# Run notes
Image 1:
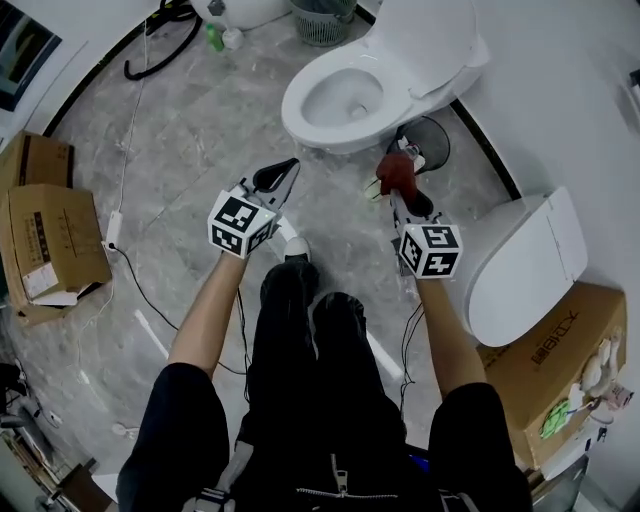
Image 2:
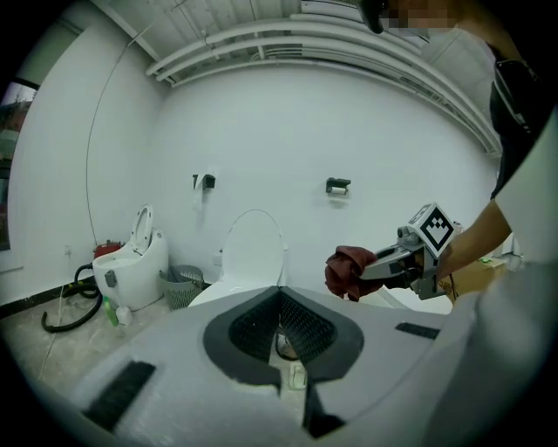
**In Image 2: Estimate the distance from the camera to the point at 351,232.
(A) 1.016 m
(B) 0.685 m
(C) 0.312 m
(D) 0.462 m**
(A) 1.016 m

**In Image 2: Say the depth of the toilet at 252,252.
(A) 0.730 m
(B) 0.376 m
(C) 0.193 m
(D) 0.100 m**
(A) 0.730 m

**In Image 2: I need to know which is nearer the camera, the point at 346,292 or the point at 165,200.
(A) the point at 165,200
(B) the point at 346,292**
(B) the point at 346,292

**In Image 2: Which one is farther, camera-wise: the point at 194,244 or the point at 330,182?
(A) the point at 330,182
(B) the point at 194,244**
(B) the point at 194,244

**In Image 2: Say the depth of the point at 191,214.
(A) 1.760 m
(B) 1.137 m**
(B) 1.137 m

